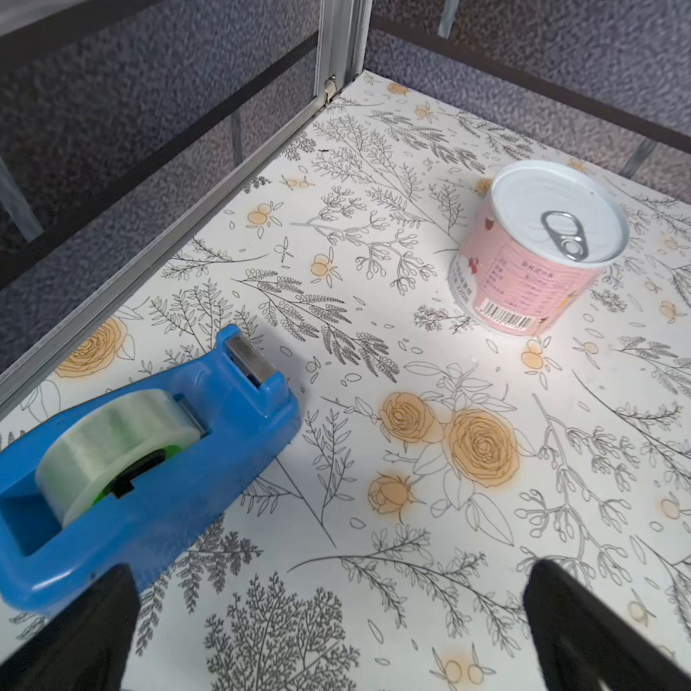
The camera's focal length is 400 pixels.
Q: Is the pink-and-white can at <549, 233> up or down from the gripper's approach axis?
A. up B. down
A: A.
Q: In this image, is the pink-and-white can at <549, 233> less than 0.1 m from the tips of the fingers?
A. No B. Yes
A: A.
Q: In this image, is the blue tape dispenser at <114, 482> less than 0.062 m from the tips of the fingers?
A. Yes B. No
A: B.
